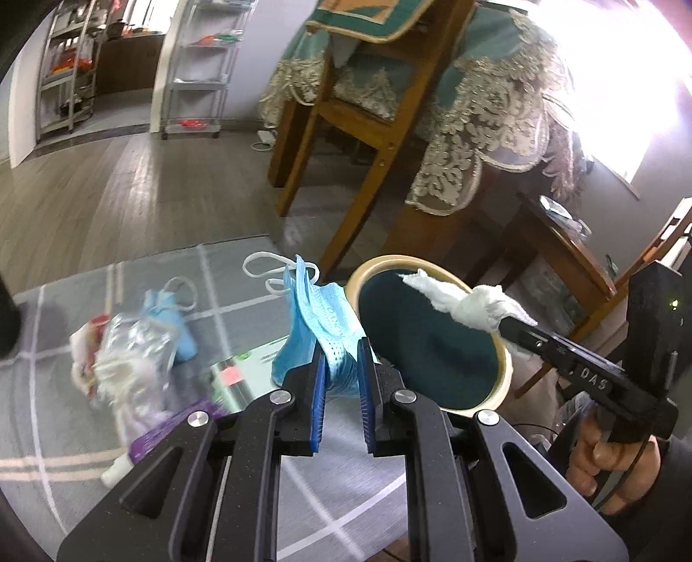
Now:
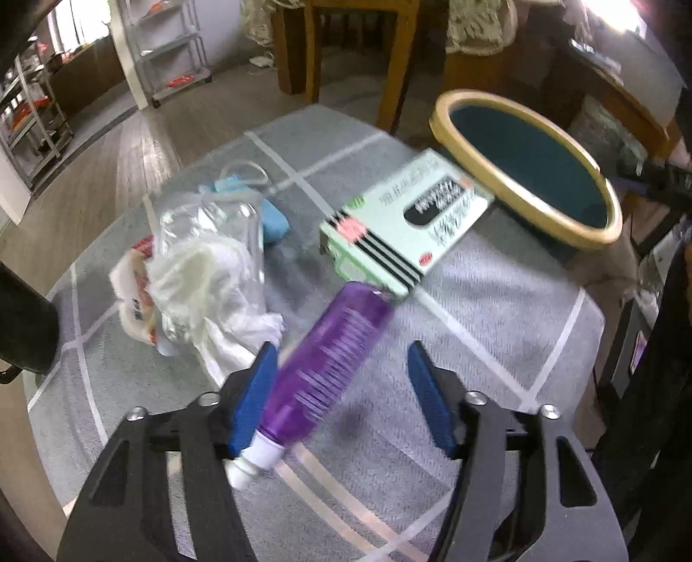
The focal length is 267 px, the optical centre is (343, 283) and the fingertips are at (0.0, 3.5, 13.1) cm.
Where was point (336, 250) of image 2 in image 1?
[216, 386]
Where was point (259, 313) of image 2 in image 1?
[157, 410]
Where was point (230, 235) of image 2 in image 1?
[151, 354]
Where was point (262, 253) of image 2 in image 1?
[169, 372]
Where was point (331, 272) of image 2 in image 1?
[212, 397]
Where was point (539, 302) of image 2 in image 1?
[370, 462]
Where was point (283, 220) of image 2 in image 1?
[193, 347]
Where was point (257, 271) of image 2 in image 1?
[162, 385]
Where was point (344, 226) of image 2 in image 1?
[227, 371]
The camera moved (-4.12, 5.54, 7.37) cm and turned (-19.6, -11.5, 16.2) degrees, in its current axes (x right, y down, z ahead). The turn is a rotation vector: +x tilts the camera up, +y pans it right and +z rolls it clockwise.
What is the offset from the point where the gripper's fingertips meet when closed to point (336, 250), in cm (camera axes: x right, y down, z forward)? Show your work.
Match in image 1: (216, 386)
Lens distortion: too large to triangulate
Depth by eye: about 16.2 cm
Right of the camera = (x - centre x) * depth / focal length = (336 - 343) * 16.2 / 267 = -0.4 cm
Down from the camera = (y - centre y) * depth / focal length = (250 - 283) * 16.2 / 267 = -2.0 cm
Offset = (right, down, depth) - fingertips = (-0.4, -2.0, 16.2) - (0.0, 3.5, 13.1) = (-0.4, -5.5, 3.1) cm
Between the fingers? no
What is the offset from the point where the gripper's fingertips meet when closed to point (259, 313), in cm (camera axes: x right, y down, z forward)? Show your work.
Match in image 1: (157, 410)
Lens distortion: too large to triangulate
Depth by eye: about 14.1 cm
Right of the camera: about -4.6 cm
Down from the camera: about 1.7 cm
Offset = (right, down, depth) - fingertips = (-4.6, 1.7, 14.1) - (0.0, 3.5, 13.1) = (-4.6, -1.8, 1.0) cm
Between the fingers? no
